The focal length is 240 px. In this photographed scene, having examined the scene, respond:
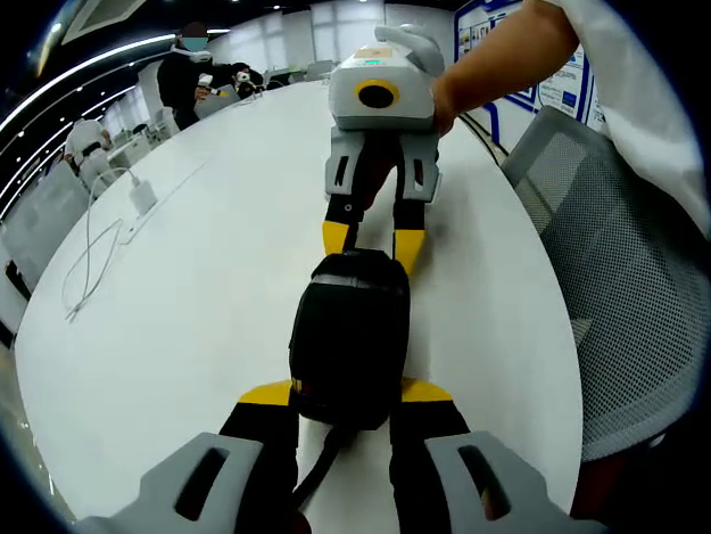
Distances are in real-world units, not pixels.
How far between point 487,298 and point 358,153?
15.9 centimetres

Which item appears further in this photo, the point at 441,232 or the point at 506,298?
the point at 441,232

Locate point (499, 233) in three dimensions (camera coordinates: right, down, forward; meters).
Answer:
(0.160, -0.037, 0.231)

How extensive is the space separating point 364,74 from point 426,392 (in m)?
0.175

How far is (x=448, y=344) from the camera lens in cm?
15.7

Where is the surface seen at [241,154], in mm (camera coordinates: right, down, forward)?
(-228, -228, 410)

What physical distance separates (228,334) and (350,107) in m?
0.189

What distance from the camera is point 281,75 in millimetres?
1385

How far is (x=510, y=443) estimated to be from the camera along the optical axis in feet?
0.339

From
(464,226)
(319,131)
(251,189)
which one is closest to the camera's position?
(464,226)

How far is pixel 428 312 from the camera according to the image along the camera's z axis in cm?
17.5

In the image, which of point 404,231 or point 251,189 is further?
point 251,189

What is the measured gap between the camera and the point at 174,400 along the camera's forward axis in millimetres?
126

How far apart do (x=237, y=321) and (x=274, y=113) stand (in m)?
0.761

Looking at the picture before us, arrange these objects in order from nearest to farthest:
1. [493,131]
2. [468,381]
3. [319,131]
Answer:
[468,381] < [319,131] < [493,131]

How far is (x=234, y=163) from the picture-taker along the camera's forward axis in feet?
1.250

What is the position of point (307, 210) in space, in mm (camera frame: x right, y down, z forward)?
(-54, -64, 264)

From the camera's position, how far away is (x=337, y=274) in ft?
0.293

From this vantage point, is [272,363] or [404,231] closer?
[272,363]

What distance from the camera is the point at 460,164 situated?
0.340 meters

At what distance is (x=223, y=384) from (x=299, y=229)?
164mm

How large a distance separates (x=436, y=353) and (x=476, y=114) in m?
3.784

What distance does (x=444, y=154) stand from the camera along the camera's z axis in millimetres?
366
